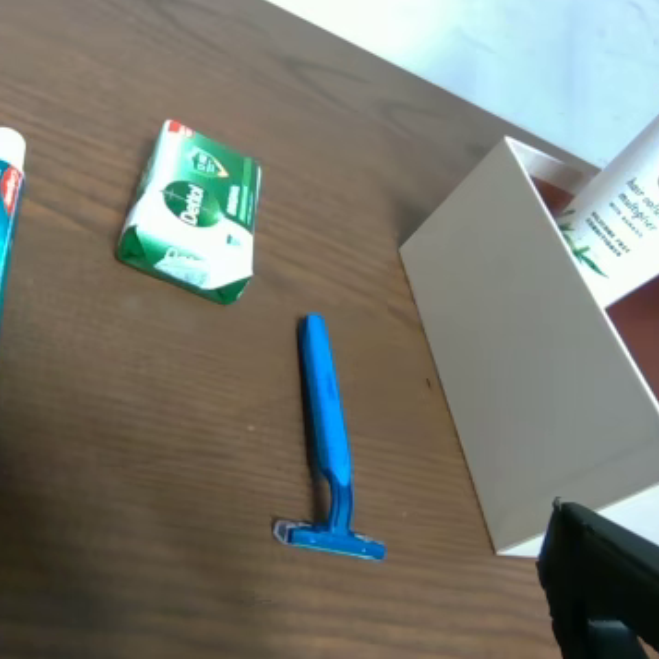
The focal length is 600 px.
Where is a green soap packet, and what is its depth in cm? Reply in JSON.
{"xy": [189, 231], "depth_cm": 25.5}
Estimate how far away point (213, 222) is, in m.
0.264
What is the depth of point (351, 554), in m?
0.231
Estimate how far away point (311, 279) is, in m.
0.320
